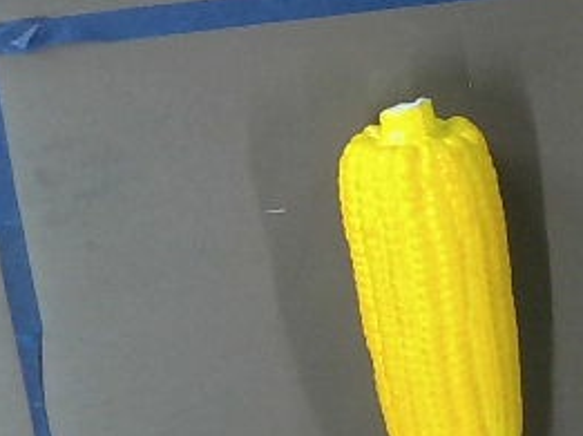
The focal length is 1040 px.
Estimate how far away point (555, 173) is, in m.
0.362
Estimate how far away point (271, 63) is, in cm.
34.3
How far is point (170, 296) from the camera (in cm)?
36.3
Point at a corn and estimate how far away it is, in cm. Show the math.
Position in the image: (436, 352)
Opposite edges: (373, 371), (518, 344)
Size in the image = √((518 − 373)² + (371 − 344)²) = 147 px
True size ≈ 4.8 cm
Depth = focal length × true size / size in the image = 1040 × 4.8 / 147 = 34.0 cm
